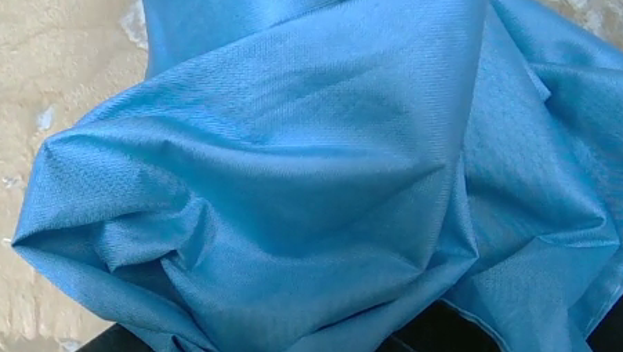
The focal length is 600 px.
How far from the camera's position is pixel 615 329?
0.123m

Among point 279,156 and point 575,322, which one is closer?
point 279,156

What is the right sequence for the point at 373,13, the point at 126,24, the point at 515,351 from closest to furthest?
the point at 373,13, the point at 515,351, the point at 126,24

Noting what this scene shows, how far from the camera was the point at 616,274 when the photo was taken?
108mm

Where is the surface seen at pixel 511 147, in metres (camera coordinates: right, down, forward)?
(0.031, -0.004, 0.097)

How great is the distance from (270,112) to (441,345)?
0.054 m

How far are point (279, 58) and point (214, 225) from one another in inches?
1.10

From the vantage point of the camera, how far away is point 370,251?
0.273 ft

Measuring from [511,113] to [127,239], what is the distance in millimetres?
62

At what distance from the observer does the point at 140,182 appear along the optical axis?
0.085m

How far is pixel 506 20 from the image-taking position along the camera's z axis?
0.115m

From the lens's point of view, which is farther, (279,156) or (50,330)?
(50,330)

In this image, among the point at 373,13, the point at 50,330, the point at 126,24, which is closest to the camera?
the point at 373,13

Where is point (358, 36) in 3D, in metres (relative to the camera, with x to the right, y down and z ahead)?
(0.005, -0.016, 0.072)

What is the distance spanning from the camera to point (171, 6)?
88 millimetres

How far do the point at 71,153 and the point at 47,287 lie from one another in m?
0.122

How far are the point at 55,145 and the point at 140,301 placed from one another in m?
0.026

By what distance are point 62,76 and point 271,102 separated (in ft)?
0.389

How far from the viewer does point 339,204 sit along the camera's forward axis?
0.259 feet

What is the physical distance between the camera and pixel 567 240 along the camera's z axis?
0.103m

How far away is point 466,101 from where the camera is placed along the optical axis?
0.076 meters

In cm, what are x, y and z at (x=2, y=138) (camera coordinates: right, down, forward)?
(-9.8, -1.2, 18.3)

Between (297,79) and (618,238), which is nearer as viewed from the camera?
(297,79)
